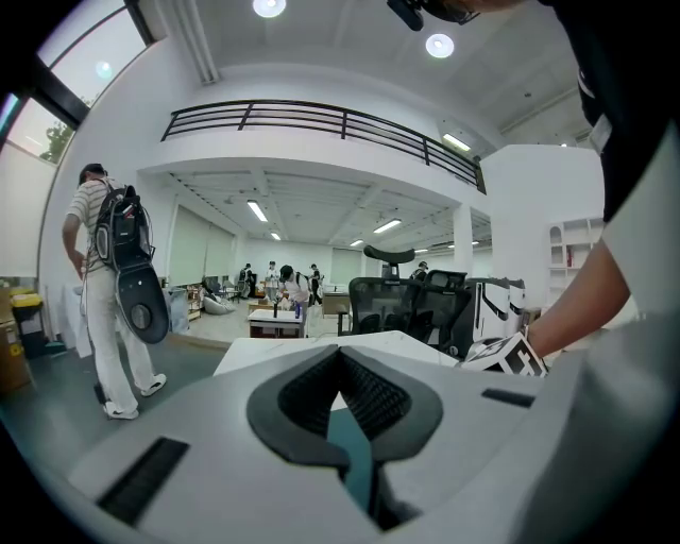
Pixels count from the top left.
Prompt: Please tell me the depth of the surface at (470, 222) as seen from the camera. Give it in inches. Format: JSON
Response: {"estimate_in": 89.2}

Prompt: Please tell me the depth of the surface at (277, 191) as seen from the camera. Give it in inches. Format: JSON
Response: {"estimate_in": 112.8}

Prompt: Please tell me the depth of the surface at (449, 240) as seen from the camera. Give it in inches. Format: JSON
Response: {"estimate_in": 171.2}

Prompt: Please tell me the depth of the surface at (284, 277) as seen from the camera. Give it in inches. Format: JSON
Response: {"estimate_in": 87.6}

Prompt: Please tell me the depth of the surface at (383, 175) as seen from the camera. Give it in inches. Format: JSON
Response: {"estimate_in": 75.5}

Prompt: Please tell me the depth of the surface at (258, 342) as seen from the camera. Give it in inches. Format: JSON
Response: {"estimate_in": 19.8}

